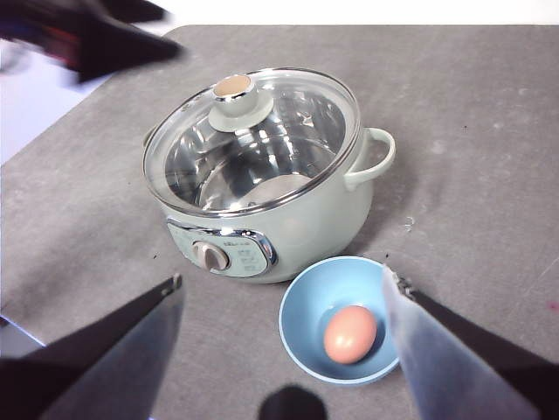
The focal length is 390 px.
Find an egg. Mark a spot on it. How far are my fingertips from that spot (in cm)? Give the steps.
Where the fingertips would meet: at (286, 284), depth ≈ 13.4 cm
Egg: at (349, 332), depth ≈ 35.4 cm
Ahead = object depth - fingertip depth = 35.4 - 13.4 = 22.0 cm
Right of the fingertips ≈ 5.7 cm
Down from the fingertips ≈ 8.5 cm
Straight-line distance = √(ahead² + right² + down²) = √(22.0² + 5.7² + 8.5²) = 24.3 cm
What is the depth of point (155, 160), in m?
0.436
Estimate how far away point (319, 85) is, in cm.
45.2
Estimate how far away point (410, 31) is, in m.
0.744
